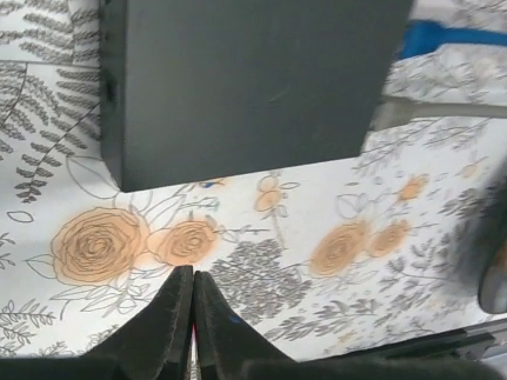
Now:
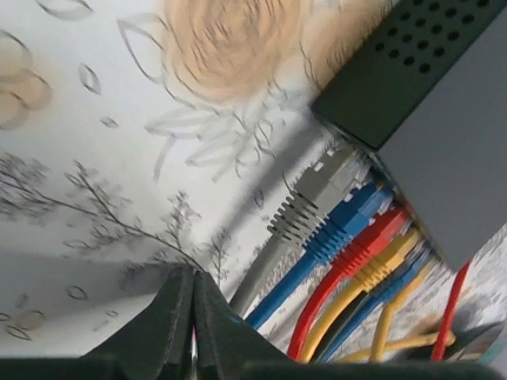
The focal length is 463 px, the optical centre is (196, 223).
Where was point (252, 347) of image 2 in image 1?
on the gripper
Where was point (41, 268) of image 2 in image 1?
out of view
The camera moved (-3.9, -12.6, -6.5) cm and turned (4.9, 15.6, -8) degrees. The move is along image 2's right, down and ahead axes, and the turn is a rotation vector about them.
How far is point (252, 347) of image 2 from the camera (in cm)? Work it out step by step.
Same point in image 1: it moves with the camera, so can't triangulate
Depth ≈ 8.3 cm
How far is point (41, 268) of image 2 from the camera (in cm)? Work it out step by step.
Same point in image 1: out of view, so can't triangulate
Depth ≈ 11.5 cm
